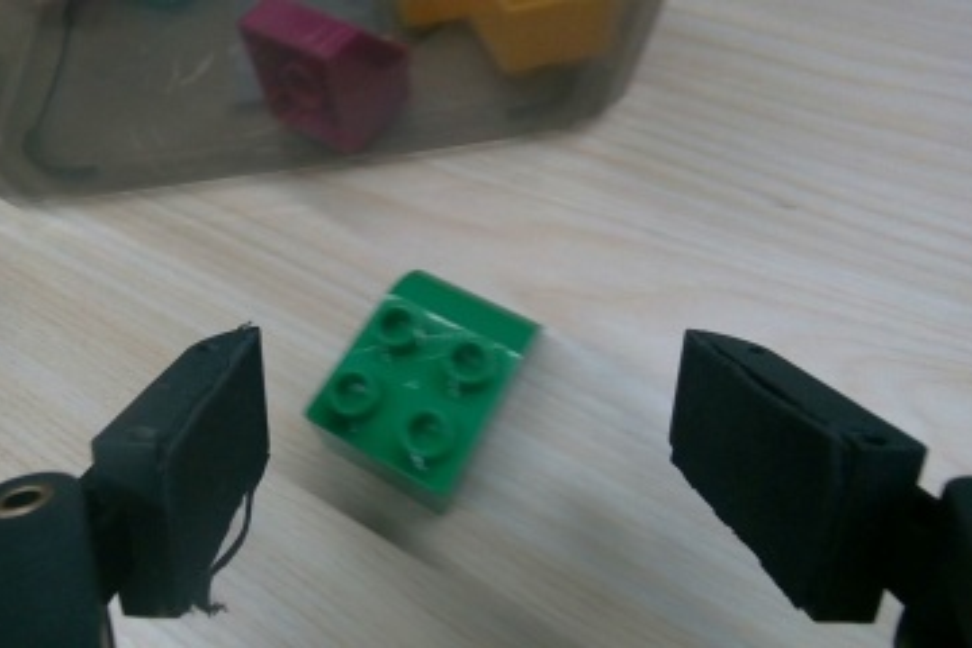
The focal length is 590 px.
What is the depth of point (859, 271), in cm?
14.4
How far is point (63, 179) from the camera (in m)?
0.159
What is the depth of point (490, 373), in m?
0.122
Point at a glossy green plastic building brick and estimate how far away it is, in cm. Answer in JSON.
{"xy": [403, 403], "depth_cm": 12.1}
